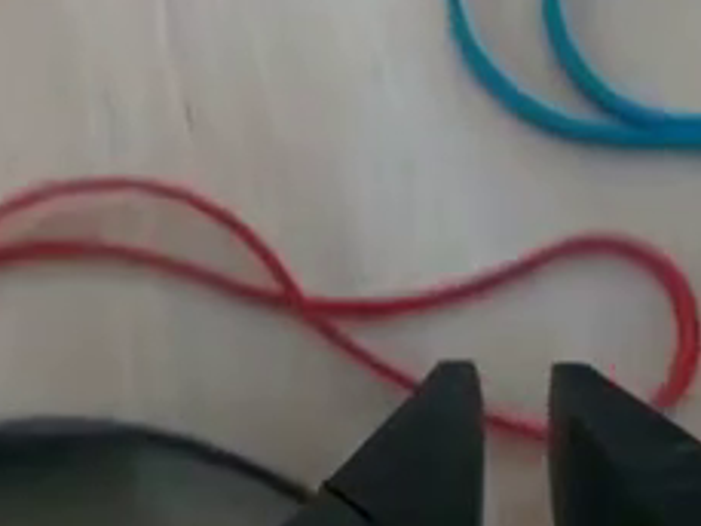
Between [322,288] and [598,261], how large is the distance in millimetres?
35

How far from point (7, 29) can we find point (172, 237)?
0.04 m

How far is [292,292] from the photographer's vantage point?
12.4cm

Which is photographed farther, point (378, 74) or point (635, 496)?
point (378, 74)

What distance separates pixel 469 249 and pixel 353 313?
0.02 m

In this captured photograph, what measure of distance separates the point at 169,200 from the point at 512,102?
45mm

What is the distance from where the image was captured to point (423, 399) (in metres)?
0.10

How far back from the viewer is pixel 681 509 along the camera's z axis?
0.231 feet

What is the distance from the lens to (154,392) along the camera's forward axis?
0.12m

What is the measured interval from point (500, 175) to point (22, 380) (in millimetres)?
65

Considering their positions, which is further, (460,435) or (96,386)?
(96,386)

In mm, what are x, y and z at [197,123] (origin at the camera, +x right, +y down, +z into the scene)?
(-19, -18, 129)

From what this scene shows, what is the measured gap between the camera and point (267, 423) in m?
0.12

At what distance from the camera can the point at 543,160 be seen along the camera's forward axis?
4.96 inches

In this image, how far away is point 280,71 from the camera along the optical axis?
0.425 ft

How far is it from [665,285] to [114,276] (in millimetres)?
69

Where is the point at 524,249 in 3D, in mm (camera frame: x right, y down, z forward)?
(22, -2, 125)

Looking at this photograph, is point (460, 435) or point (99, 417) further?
point (99, 417)

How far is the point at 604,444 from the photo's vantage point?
8.3 cm

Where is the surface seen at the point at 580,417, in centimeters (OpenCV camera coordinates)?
(2.1, 1.4, 9.0)

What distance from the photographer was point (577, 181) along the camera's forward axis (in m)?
0.12
